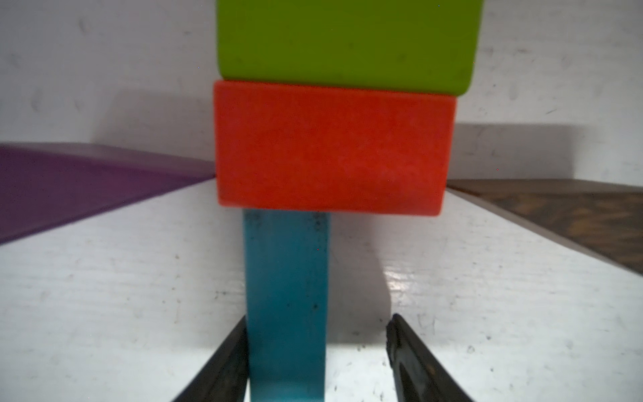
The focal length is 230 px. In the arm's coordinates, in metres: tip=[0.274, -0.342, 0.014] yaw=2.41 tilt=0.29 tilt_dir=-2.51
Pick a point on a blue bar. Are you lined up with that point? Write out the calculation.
Blue bar: pixel (285, 285)
Going straight down, the gripper lands at: (320, 324)
Gap right in the image ≈ -0.013 m
Gap up in the image ≈ 0.025 m
Image right, in the arm's axes = (cos(yaw), sin(yaw)) = (cos(2.41), sin(2.41)) = (-0.744, 0.668)
Image up, in the arm's axes = (-sin(yaw), cos(yaw)) = (-0.668, -0.744)
Move = gap right × image right + gap up × image up = -0.013 × (-0.744, 0.668) + 0.025 × (-0.668, -0.744) = (-0.007, -0.027) m
Target = tip + move = (0.274, -0.342) + (-0.007, -0.027) = (0.267, -0.369) m
Distance to move = √((-0.007)² + (-0.027)²) = 0.028 m
Lined up (within 0.02 m)? 0.028 ≥ 0.02, so no
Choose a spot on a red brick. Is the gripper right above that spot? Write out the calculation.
Red brick: pixel (331, 149)
Going straight down, the gripper lands at: (320, 324)
Gap right in the image ≈ 0.001 m
Gap up in the image ≈ 0.068 m
Image right, in the arm's axes = (cos(yaw), sin(yaw)) = (cos(2.41), sin(2.41)) = (-0.744, 0.668)
Image up, in the arm's axes = (-sin(yaw), cos(yaw)) = (-0.668, -0.744)
Move = gap right × image right + gap up × image up = 0.001 × (-0.744, 0.668) + 0.068 × (-0.668, -0.744) = (-0.046, -0.050) m
Target = tip + move = (0.274, -0.342) + (-0.046, -0.050) = (0.228, -0.392) m
Distance to move = √((-0.046)² + (-0.050)²) = 0.068 m
Lined up (within 0.02 m)? 0.068 ≥ 0.02, so no
